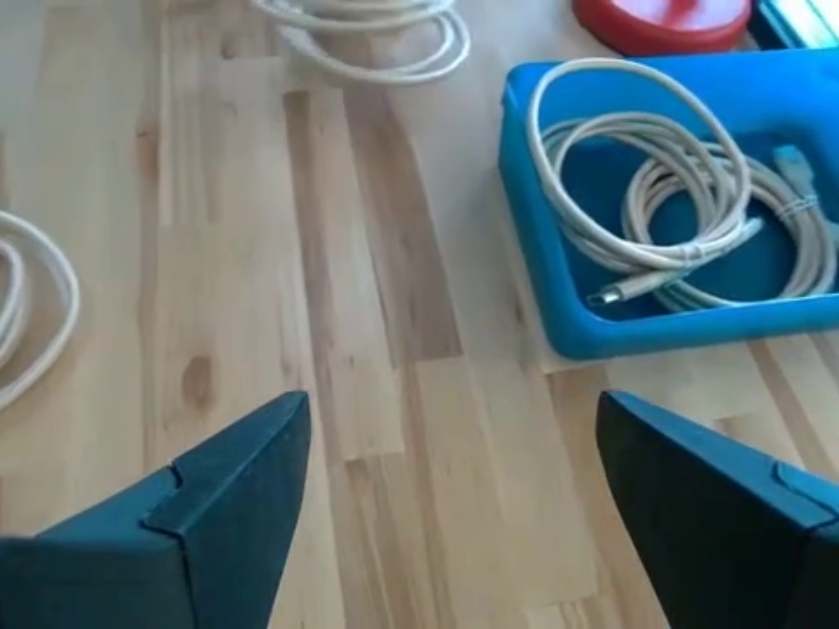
> Given the gripper's current pointing direction, how far ahead of the fingertips is the blue bin at [808, 98]?
a) 145.2 cm
b) 70.7 cm
c) 298.4 cm
d) 34.4 cm
d
> How far does the blue bin at [808, 98] sit to either side of the jaws?
a) 28.0 cm right
b) 28.0 cm left
a
> in gripper-cam coordinates, is the blue bin at [808, 98] an up move or a down move?
a) down
b) up
b
